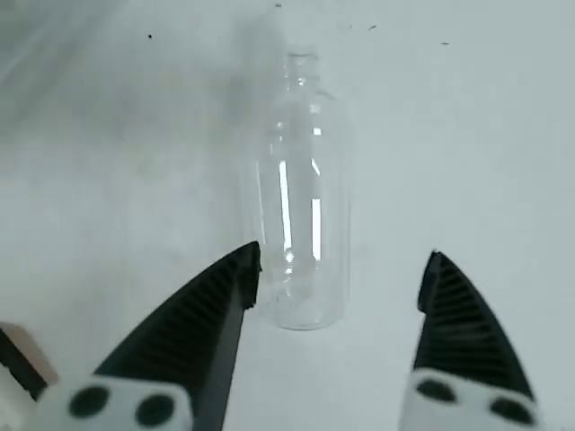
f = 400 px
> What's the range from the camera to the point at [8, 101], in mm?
Its depth is about 145 millimetres.
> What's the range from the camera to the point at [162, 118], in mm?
Its depth is about 156 millimetres.
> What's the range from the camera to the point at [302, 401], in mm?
Its depth is about 198 millimetres.
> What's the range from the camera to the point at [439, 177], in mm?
Its depth is about 189 millimetres.
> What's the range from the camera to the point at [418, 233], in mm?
Its depth is about 195 millimetres.
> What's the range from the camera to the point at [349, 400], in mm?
Its depth is about 204 millimetres.
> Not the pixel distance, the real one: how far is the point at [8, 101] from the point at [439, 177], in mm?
177 millimetres or so.
